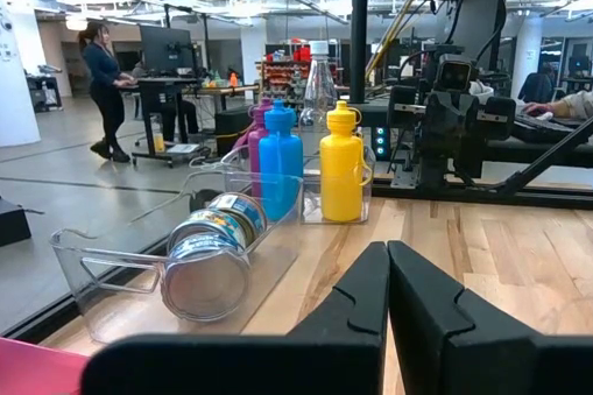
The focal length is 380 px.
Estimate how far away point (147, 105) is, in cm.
432.3
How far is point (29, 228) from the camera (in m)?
2.596
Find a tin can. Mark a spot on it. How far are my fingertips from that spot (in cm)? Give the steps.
Where the fingertips would meet: pixel (387, 254), depth: about 11.0 cm
Tin can: pixel (205, 277), depth: about 36.4 cm
Ahead = object depth - fingertip depth = 36.4 - 11.0 = 25.4 cm
Right of the fingertips: about -15.3 cm
Down from the fingertips: about 6.7 cm
Total distance = sqrt(ahead^2 + right^2 + down^2) = sqrt(25.4^2 + (-15.3)^2 + 6.7^2) = 30.4 cm
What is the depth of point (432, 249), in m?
0.545
